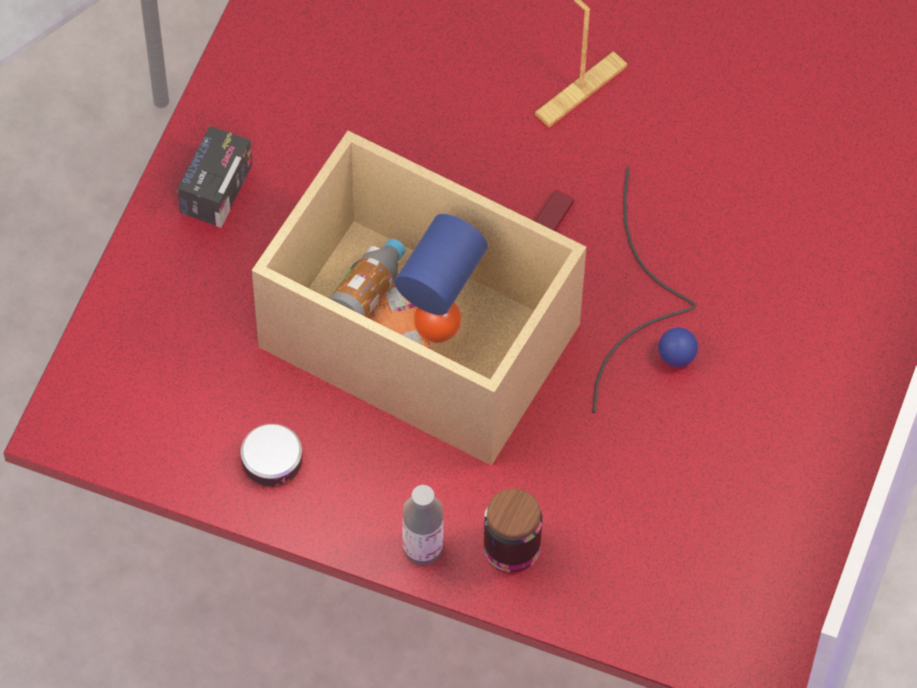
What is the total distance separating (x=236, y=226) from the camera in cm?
491.8

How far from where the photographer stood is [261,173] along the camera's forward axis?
4.962 m

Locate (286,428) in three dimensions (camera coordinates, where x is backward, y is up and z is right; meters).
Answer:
(-4.723, -0.118, -0.240)

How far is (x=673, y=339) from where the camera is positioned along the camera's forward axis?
4.773 metres

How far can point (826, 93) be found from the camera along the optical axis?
16.531ft

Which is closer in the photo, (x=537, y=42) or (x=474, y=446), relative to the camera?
(x=474, y=446)

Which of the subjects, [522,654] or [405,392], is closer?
[405,392]

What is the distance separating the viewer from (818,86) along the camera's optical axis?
5.045 m

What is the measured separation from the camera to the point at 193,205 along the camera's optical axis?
192.52 inches

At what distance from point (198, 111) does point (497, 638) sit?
41.44 inches

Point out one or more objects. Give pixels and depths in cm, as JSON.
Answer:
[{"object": "bottle", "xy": [422, 527], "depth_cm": 455.8}, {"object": "ball", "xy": [438, 325], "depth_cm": 469.1}]

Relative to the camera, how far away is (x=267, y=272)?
4.629m

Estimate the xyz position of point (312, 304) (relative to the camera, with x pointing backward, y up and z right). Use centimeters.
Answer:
(-461.7, 5.4, -19.9)

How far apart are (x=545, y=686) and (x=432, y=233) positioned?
3.524 feet

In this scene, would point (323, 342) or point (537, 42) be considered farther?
point (537, 42)

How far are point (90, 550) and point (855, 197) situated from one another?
1443 millimetres

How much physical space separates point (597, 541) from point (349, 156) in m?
0.643

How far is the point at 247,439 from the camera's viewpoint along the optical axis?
4713 mm
